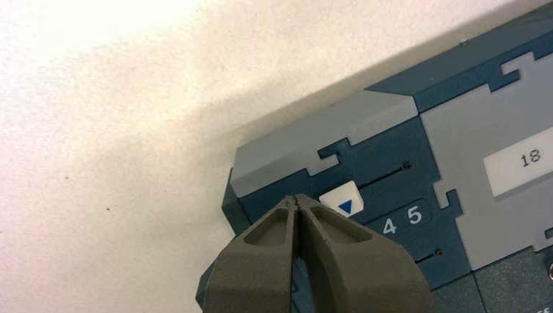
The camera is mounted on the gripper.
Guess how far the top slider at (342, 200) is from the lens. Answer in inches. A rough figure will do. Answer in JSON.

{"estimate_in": 6}

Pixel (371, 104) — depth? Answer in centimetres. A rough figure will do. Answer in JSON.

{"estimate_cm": 17}

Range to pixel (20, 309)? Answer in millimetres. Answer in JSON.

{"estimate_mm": 261}

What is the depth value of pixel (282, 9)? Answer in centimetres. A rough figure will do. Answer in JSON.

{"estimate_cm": 22}

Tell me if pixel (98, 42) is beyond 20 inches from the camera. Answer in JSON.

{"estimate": false}

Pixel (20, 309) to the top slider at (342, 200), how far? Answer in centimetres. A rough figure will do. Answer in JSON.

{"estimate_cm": 29}

